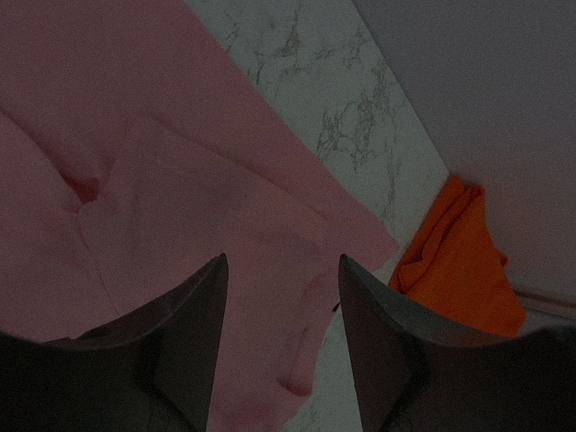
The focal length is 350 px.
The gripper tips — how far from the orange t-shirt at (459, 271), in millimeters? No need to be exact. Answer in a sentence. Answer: The orange t-shirt at (459, 271) is 314 mm away.
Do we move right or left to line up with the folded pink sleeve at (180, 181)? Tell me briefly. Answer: The folded pink sleeve at (180, 181)? left.
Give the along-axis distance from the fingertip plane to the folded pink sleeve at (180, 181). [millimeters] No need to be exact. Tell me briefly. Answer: About 91 mm.
